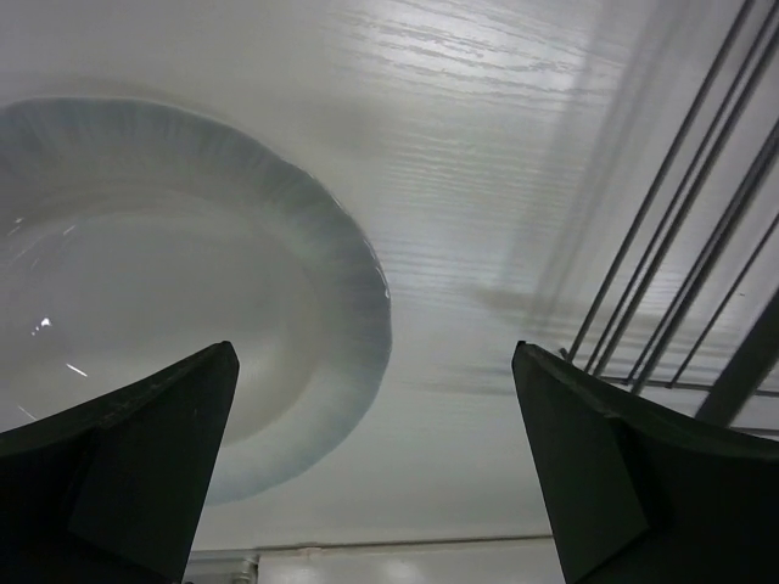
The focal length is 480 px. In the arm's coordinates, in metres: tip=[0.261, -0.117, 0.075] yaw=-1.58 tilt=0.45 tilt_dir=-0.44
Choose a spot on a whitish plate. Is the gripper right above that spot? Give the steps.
Whitish plate: at (163, 237)
Going straight down, the gripper lands at: (353, 287)
Gap right in the picture ≈ -0.072 m
Gap up in the picture ≈ 0.018 m
Picture right, in the arm's axes = (cos(yaw), sin(yaw)) = (cos(-1.58), sin(-1.58)) = (-0.009, -1.000)
Picture up, in the arm's axes = (-sin(yaw), cos(yaw)) = (1.000, -0.009)
Move = gap right * picture right + gap up * picture up = -0.072 * (-0.009, -1.000) + 0.018 * (1.000, -0.009) = (0.019, 0.072) m
Target = tip + move = (0.261, -0.117) + (0.019, 0.072) = (0.280, -0.045) m
Distance to move = sqrt(0.019^2 + 0.072^2) = 0.074 m
Lined up (within 0.02 m)? 0.074 >= 0.02, so no
